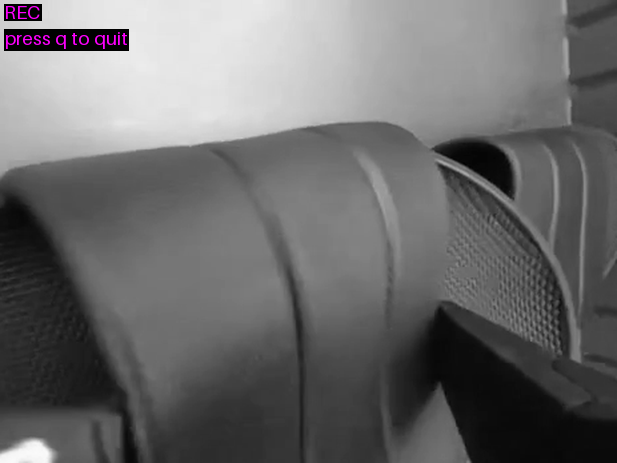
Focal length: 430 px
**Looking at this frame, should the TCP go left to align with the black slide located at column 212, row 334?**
yep

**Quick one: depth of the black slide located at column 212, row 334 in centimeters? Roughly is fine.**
7 cm

